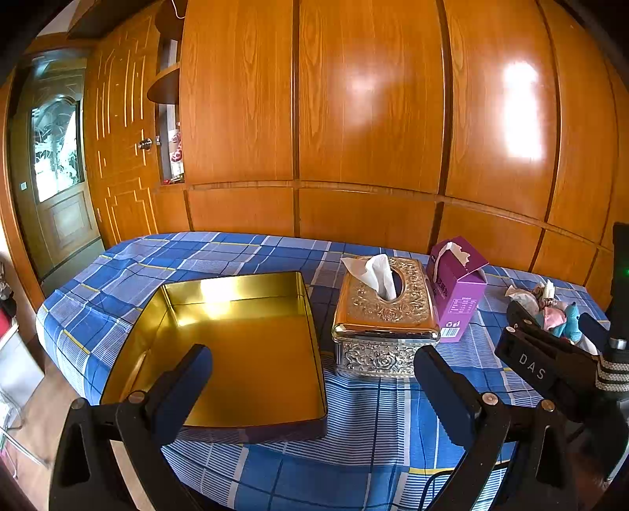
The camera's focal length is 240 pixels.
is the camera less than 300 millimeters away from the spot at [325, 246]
no
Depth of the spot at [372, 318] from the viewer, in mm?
244
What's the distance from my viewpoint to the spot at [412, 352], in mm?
233
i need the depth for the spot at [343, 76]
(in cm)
43.1
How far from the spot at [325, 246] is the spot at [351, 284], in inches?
12.8
